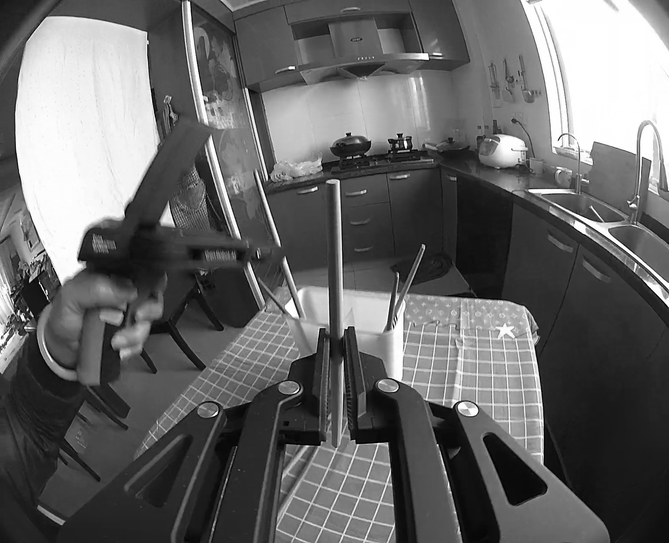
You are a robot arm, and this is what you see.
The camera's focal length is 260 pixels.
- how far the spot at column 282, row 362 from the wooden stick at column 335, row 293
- 382 mm.
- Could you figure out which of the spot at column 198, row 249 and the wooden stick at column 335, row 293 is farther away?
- The spot at column 198, row 249.
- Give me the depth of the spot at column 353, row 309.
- 331 mm.
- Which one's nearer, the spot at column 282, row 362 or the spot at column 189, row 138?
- The spot at column 189, row 138.
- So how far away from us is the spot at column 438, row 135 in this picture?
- 1928 mm.
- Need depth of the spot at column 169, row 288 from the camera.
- 1240 mm.
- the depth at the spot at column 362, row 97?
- 1811 mm.
